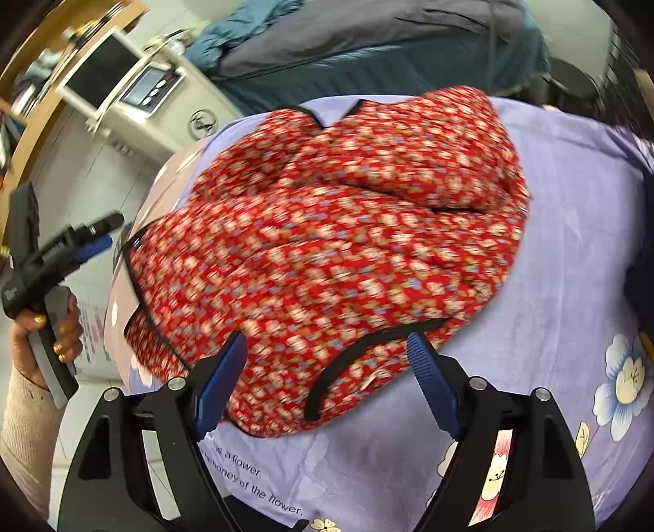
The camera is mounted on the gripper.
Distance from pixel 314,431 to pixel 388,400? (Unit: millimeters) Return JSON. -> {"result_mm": 92}
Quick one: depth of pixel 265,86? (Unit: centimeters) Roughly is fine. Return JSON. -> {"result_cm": 97}
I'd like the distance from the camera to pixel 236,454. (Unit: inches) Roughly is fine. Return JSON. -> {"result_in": 10}
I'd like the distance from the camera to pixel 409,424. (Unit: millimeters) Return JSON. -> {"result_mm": 205}
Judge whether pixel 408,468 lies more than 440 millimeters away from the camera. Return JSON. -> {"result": false}
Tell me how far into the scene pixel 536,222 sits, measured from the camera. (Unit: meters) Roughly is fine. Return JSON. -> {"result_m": 0.21}
